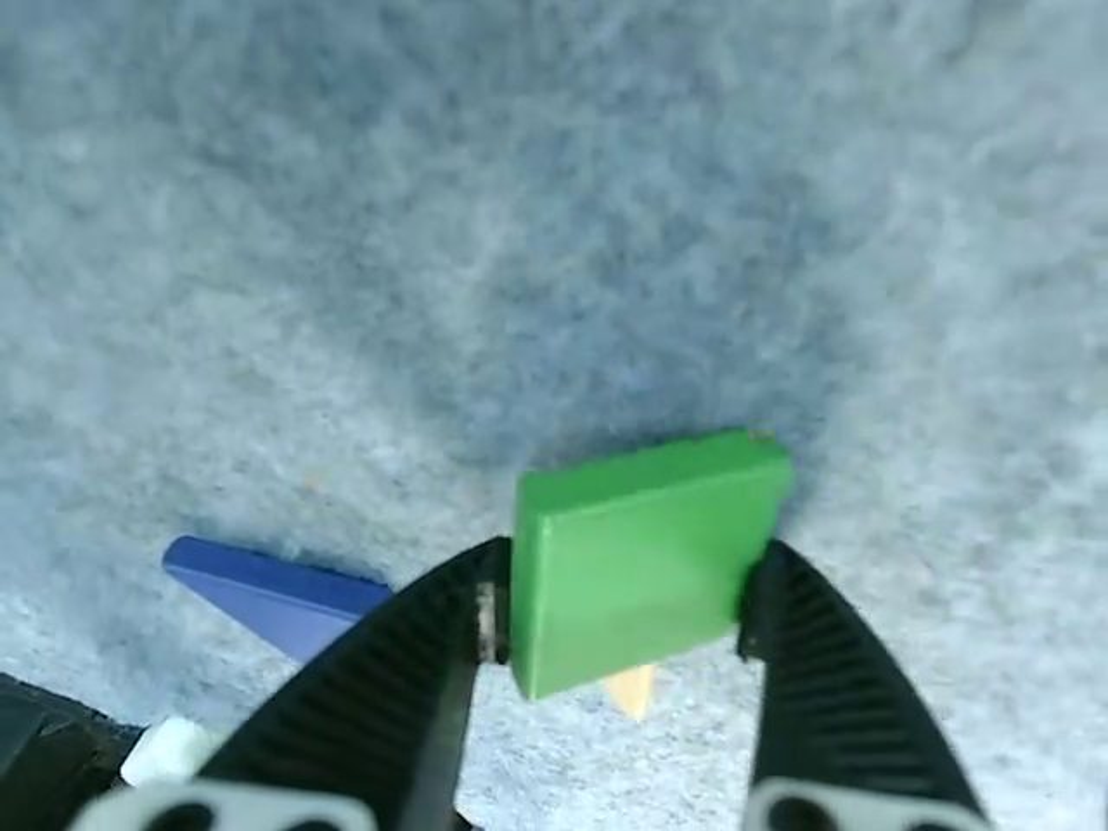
The green square wider than 8 centimeters?
(A) No
(B) Yes

A

With the camera as the reference point, is the green square closer or farther than the tan triangle?
(A) closer
(B) farther

A

I need the image direction: is the green square up or down from the tan triangle in this shot?
(A) up
(B) down

A

